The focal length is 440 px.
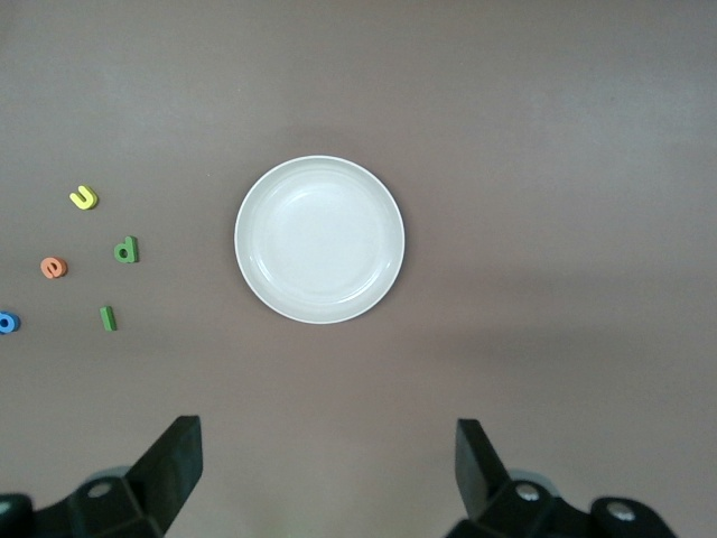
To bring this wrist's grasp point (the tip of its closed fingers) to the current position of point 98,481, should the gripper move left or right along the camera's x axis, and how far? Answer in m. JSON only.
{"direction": "left", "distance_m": 0.055}

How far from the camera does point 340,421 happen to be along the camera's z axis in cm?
58.3

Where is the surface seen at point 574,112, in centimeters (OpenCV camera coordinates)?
(24.8, -18.4, 50.1)

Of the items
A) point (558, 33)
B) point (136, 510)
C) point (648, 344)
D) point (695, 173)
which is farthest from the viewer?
point (648, 344)

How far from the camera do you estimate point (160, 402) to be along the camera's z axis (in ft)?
1.897

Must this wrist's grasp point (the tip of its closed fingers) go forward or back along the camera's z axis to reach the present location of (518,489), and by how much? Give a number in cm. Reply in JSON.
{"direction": "back", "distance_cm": 5.9}

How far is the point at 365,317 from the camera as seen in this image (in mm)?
552

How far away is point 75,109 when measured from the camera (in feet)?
1.639

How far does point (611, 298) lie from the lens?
0.546 m

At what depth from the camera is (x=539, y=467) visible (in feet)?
1.952

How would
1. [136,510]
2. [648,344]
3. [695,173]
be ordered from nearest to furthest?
[136,510], [695,173], [648,344]

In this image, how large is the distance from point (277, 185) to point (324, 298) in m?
0.148

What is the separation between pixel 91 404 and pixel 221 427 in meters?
0.177

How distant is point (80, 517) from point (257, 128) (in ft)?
1.535

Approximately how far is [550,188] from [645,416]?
33.8cm

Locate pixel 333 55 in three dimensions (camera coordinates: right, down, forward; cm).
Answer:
(-3.2, -24.3, 48.8)

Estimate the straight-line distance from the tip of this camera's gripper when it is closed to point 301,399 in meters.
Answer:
0.433

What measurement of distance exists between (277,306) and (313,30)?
320 mm

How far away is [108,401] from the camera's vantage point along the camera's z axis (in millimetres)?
578

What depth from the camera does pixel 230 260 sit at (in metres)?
0.537

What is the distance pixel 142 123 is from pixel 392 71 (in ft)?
0.973

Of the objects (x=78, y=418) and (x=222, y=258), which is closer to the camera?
(x=222, y=258)

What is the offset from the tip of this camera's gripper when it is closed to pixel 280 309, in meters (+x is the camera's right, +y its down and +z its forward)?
(-0.088, -0.012, 0.369)

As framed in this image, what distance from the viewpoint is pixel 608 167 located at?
514mm

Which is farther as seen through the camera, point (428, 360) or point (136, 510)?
point (428, 360)

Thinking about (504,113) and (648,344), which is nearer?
(504,113)

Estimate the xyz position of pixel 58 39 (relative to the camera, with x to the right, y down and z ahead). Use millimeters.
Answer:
(-341, -260, 484)
